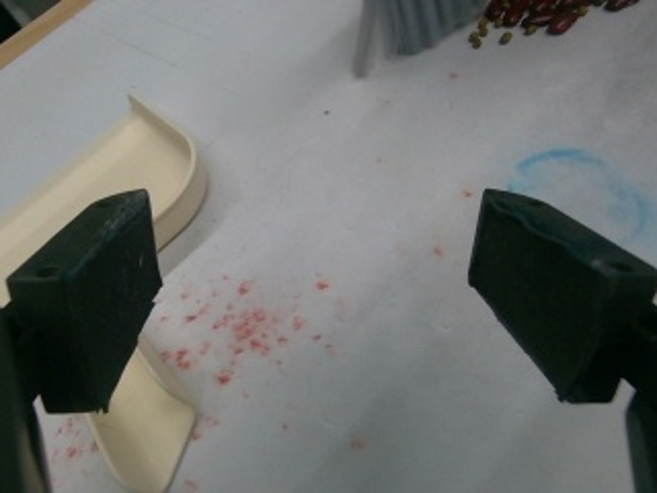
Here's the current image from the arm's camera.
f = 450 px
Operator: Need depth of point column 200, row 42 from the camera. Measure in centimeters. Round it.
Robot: 29 centimeters.
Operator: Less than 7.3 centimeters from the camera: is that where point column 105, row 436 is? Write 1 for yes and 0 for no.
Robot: 0
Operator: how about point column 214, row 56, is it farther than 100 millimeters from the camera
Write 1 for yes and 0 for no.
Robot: 1
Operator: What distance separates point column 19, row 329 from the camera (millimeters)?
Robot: 68 millimeters.
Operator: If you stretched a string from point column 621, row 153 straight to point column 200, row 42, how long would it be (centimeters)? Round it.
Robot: 25 centimeters.
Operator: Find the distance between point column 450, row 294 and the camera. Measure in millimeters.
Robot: 164 millimeters.
